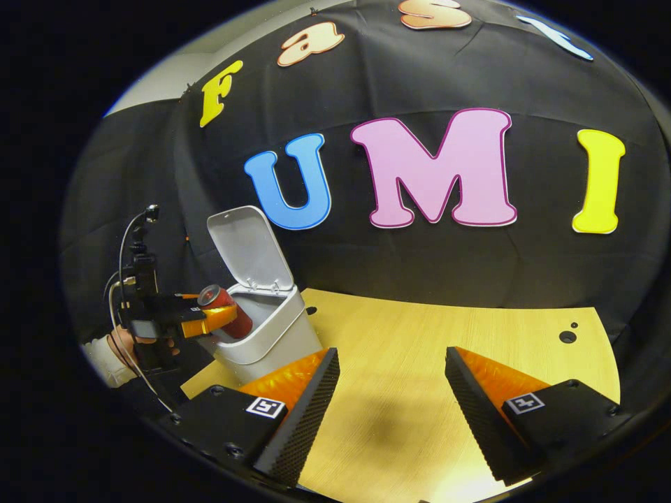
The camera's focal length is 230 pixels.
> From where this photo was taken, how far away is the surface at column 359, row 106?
17.2 inches from the camera.
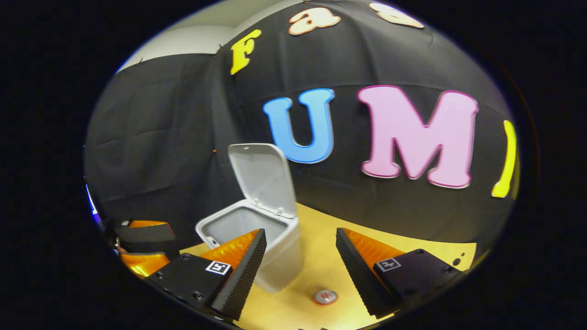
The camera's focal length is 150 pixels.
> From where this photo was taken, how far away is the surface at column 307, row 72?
16.7 inches from the camera.
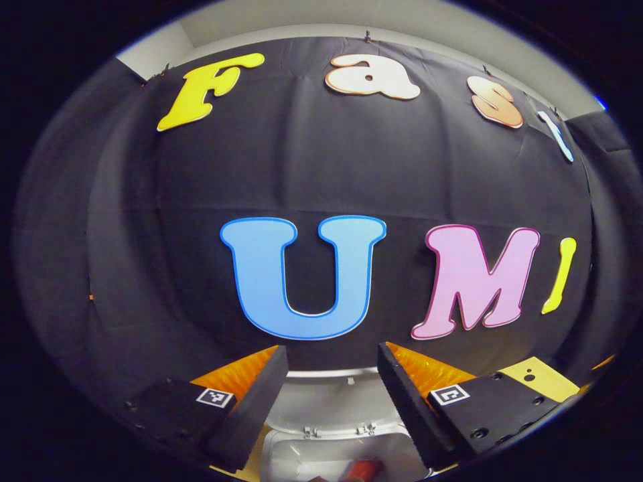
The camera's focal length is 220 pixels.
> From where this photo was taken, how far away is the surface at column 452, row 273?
16.0 inches from the camera.
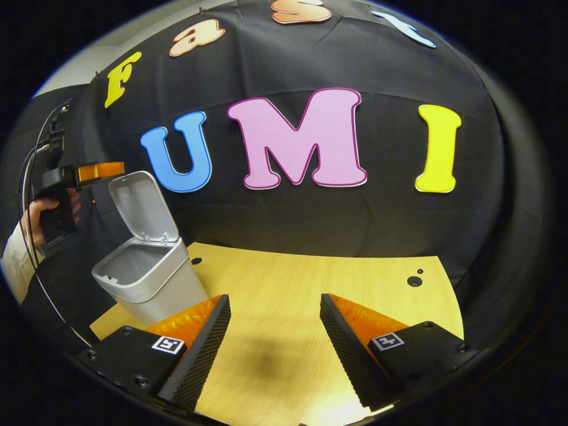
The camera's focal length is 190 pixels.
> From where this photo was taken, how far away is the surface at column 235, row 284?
24.0 inches from the camera.
